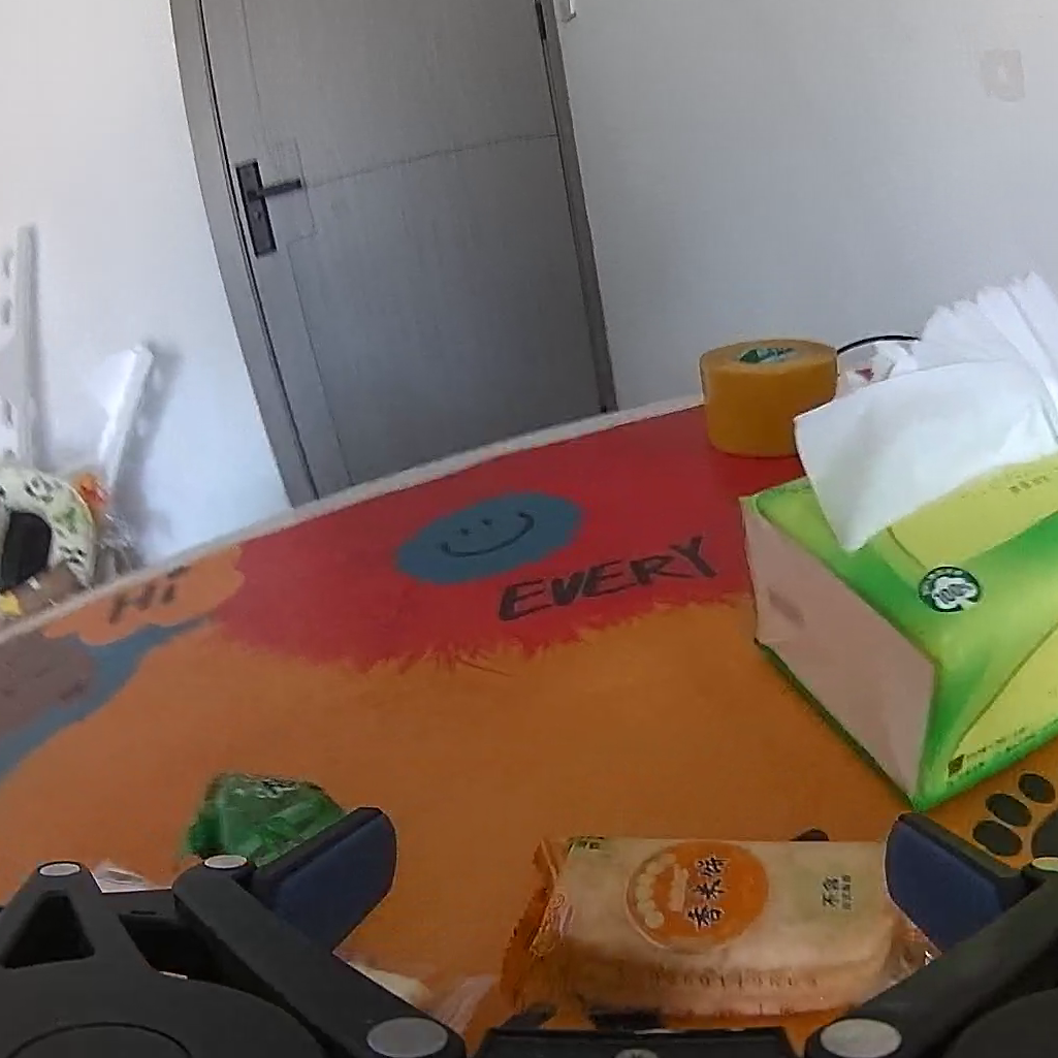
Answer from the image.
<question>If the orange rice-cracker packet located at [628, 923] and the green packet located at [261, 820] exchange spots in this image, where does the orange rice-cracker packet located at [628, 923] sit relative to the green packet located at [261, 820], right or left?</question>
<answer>left</answer>
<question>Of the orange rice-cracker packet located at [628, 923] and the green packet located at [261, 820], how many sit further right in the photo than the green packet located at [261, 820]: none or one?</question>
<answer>one</answer>
